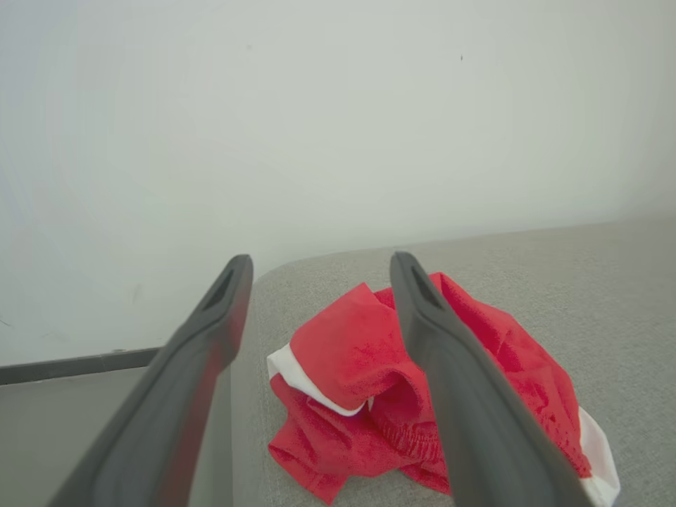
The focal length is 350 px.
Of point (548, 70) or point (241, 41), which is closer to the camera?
point (241, 41)

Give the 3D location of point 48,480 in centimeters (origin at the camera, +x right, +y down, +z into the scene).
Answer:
(-47.2, 37.4, 51.1)

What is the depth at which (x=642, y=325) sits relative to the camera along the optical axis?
368 mm

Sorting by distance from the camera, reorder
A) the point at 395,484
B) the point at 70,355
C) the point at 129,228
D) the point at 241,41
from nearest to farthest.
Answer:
1. the point at 395,484
2. the point at 241,41
3. the point at 129,228
4. the point at 70,355

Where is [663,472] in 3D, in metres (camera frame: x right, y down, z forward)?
(0.215, 0.145, 0.239)

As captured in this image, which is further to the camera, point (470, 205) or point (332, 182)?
point (470, 205)

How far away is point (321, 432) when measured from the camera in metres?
0.215

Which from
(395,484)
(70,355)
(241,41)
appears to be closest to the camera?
(395,484)

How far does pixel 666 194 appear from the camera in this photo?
87.2 cm

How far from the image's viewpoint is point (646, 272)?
1.502 feet

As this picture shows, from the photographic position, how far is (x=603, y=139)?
0.742 metres

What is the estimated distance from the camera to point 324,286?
40.9 cm

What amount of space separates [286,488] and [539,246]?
1.503 feet

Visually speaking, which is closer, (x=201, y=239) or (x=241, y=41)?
(x=241, y=41)

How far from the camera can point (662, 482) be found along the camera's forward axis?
0.234 m

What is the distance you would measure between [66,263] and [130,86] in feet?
1.118

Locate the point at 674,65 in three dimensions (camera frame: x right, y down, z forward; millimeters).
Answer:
(639, -357, 692)

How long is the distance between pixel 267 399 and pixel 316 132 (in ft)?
1.456

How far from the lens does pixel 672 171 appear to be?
834mm

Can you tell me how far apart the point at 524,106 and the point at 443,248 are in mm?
356

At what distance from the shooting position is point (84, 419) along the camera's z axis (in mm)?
608

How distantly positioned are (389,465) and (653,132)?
0.917m

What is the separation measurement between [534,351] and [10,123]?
0.704 meters
